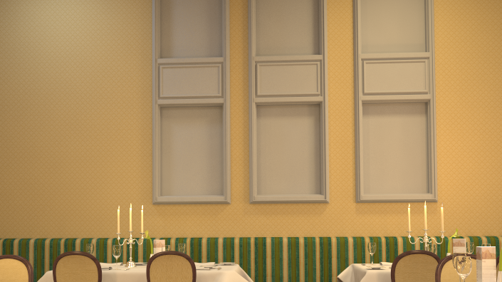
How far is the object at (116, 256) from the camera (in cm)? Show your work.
Opposite edges: (116, 244), (116, 269)
Real size ≈ 23.3 cm
Size in the image = 269 - 244 = 25 px
Focal length ≈ 630 px
Distance from the camera = focal length × real size / size in the image = 630 × 23.3 / 25 = 587.2 cm
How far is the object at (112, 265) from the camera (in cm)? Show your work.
Opposite edges: (101, 265), (124, 265)
Real size ≈ 24.0 cm
Size in the image = 124 - 101 = 23 px
Distance from the camera = focal length × real size / size in the image = 630 × 24.0 / 23 = 657.4 cm
